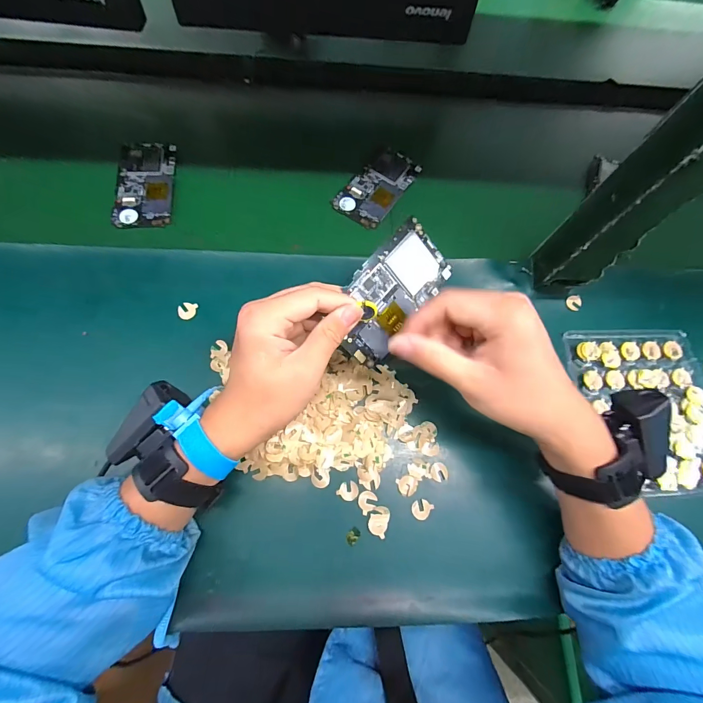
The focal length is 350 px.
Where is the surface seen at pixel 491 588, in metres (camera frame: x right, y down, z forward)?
(0.125, 0.211, 0.313)

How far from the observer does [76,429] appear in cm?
34.2

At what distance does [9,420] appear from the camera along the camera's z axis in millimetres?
339

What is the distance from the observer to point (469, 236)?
56.1cm

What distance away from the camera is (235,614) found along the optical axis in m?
0.306

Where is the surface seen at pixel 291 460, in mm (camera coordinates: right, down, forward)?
(-56, 101, 328)

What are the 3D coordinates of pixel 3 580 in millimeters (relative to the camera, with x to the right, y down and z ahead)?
(-231, 152, 234)

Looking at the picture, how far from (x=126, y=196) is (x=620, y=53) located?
2.759 feet

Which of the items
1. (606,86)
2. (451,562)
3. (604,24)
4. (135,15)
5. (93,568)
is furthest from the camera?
(604,24)

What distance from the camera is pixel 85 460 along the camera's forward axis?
1.080 feet

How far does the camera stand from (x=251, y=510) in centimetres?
32.2

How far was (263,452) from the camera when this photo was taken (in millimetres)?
330

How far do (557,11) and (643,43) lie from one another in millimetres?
173

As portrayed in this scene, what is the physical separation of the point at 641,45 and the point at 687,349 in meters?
0.572

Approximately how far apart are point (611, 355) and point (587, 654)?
27.3 cm

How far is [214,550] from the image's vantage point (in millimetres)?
310

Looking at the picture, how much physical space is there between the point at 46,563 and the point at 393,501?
0.255 meters

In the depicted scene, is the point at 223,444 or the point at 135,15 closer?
the point at 223,444

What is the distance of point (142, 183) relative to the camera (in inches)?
16.88

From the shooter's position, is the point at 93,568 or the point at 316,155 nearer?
the point at 93,568

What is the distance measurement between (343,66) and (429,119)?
0.181 meters

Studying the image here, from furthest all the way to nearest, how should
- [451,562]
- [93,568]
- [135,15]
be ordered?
1. [135,15]
2. [451,562]
3. [93,568]
